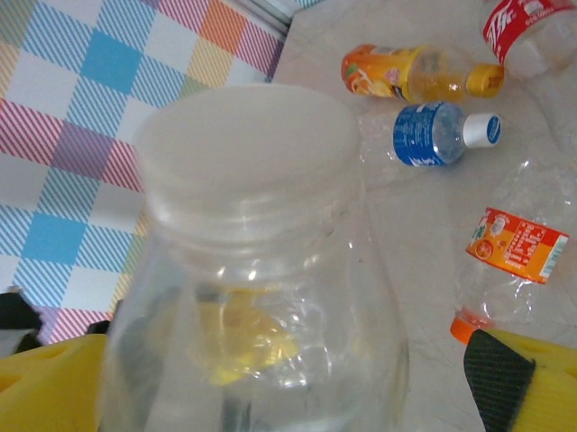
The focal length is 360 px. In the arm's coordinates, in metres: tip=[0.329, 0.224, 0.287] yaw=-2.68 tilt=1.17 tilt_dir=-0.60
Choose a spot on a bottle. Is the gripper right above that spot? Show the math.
Bottle: pixel (427, 72)
Where the gripper would land: right of the picture
Gap right in the picture: about -0.027 m
Gap up in the picture: about 0.295 m
Picture right, in the arm's axes = (cos(yaw), sin(yaw)) = (cos(-2.68), sin(-2.68)) = (-0.895, -0.445)
Picture up, in the arm's axes = (-sin(yaw), cos(yaw)) = (0.445, -0.895)
Move = gap right * picture right + gap up * picture up = -0.027 * (-0.895, -0.445) + 0.295 * (0.445, -0.895) = (0.155, -0.252) m
Target = tip + move = (0.329, 0.224) + (0.155, -0.252) = (0.484, -0.028) m
Distance to move = sqrt(0.155^2 + (-0.252)^2) = 0.296 m
Lined up (within 0.02 m)? 0.296 >= 0.02, so no
